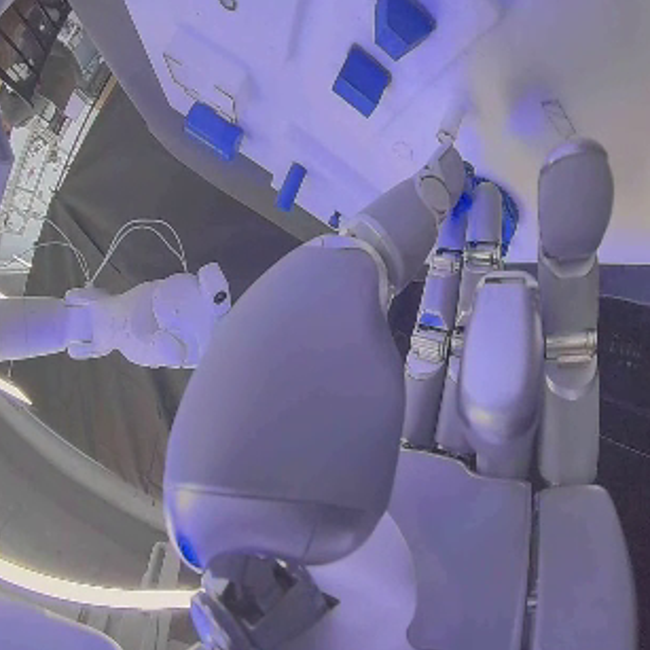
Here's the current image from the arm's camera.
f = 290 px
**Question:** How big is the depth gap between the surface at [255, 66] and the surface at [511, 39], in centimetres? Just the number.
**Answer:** 9.8

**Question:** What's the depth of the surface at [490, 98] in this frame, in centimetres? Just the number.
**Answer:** 9.7

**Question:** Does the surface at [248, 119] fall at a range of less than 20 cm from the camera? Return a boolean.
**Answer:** False

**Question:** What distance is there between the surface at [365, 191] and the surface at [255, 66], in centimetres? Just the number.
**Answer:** 13.4

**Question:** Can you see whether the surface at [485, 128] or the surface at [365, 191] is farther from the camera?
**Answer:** surface at [365, 191]

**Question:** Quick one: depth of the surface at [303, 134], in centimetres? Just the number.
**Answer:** 22.0

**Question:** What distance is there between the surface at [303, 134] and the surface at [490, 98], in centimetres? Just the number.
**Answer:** 16.1

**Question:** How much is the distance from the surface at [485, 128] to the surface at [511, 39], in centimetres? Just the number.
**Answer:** 4.8

